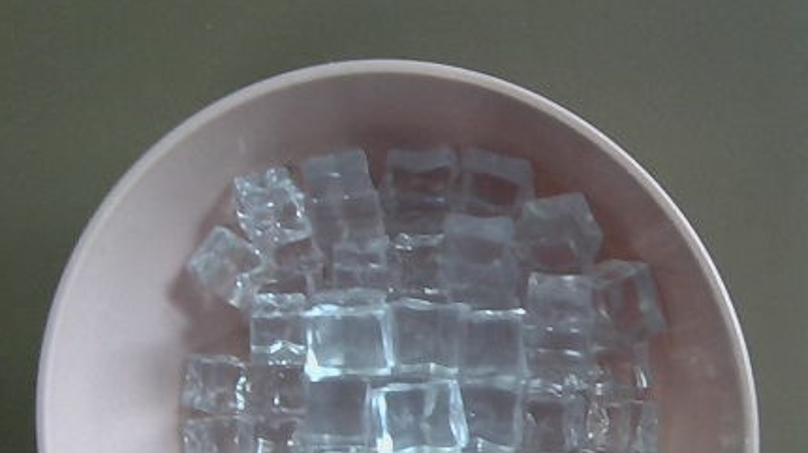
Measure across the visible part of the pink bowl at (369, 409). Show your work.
Real size: about 20.2 cm
Edges: (38, 409), (756, 409)
Apparent size = 756 - 38 = 718 px
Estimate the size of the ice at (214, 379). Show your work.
Real size: about 1.9 cm
Edges: (212, 411), (217, 355)
Apparent size = sqrt((217 - 212)^2 + (411 - 355)^2) = 56 px
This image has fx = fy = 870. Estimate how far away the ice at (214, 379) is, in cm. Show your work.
Depth = focal length * real size / apparent size = 870 * 1.9 / 56 = 29.5 cm
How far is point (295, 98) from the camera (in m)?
0.243
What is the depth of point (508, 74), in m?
0.323
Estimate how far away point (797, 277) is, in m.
0.316
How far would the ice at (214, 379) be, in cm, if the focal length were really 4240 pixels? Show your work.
Depth = focal length * real size / apparent size = 4240 * 1.9 / 56 = 143.9 cm
